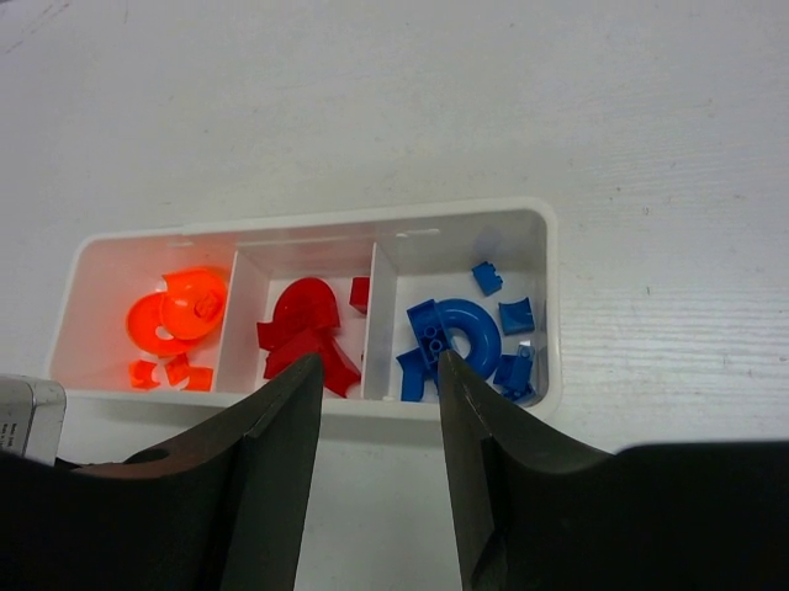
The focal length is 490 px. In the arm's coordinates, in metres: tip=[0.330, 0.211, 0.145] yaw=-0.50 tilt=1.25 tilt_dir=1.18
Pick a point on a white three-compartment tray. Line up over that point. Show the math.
White three-compartment tray: at (417, 251)
Where the gripper would land: (461, 412)
Error right in the image ≈ -0.013 m
Error up in the image ≈ 0.082 m
Image right, in the arm's axes = (cos(yaw), sin(yaw)) = (cos(-0.50), sin(-0.50)) = (0.878, -0.479)
Image up, in the arm's axes = (-sin(yaw), cos(yaw)) = (0.479, 0.878)
Move = error right · image right + error up · image up = -0.013 · (0.878, -0.479) + 0.082 · (0.479, 0.878) = (0.028, 0.078) m
New position = tip + move = (0.330, 0.211) + (0.028, 0.078) = (0.358, 0.289) m
Length of the move = √(0.028² + 0.078²) = 0.083 m
Lined up already (within 0.02 m)? 0.083 ≥ 0.02, so no
